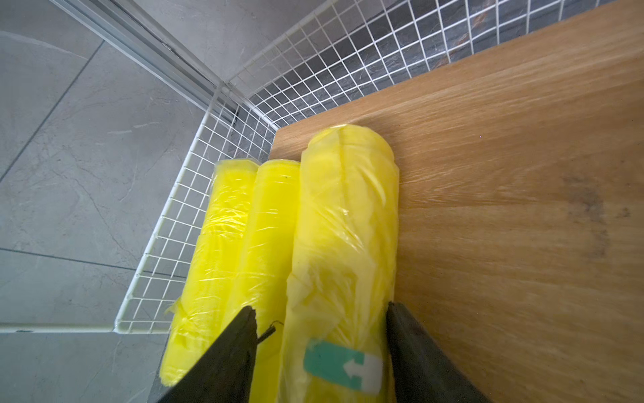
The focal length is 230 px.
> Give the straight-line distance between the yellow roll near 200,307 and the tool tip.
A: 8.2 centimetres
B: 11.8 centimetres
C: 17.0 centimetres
A
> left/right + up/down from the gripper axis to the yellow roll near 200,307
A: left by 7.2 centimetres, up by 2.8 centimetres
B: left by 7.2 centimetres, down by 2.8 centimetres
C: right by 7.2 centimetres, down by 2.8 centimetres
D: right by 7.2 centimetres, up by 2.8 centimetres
B
